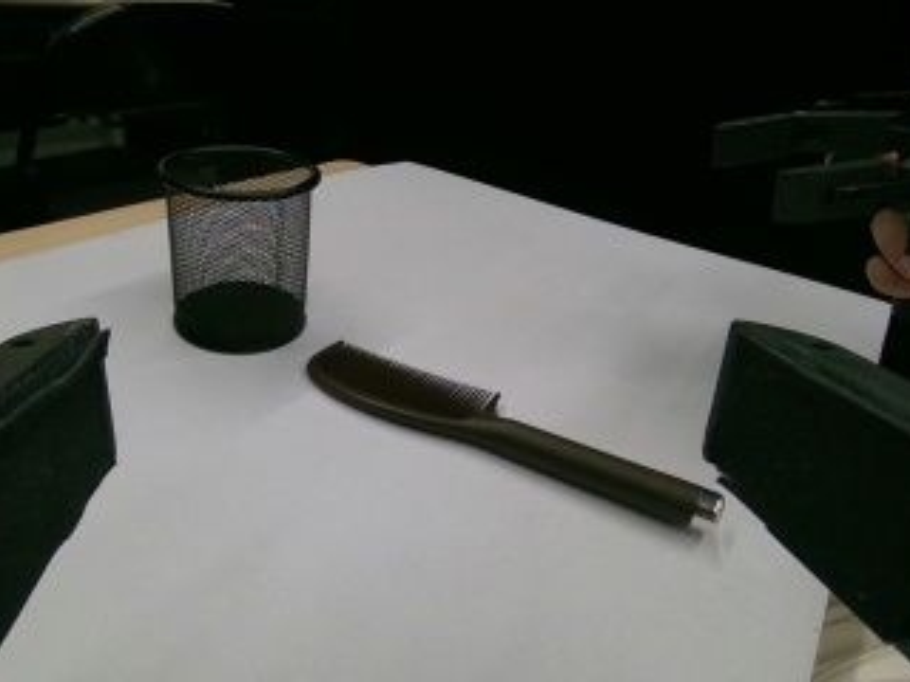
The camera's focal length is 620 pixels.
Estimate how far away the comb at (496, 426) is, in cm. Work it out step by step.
Real span ≈ 21.7 cm
Edges: (311, 358), (721, 510)
Apparent span = sqrt((721 - 311)^2 + (510 - 358)^2) = 437 px
Distance from the camera = focal length * real span / apparent span = 620 * 21.7 / 437 = 30.8 cm
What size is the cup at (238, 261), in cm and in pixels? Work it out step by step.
Real span ≈ 12.6 cm
Edges: (238, 146), (238, 353)
Apparent span = 353 - 146 = 207 px
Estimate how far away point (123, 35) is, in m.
0.941
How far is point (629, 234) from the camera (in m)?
0.610
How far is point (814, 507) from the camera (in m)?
0.077
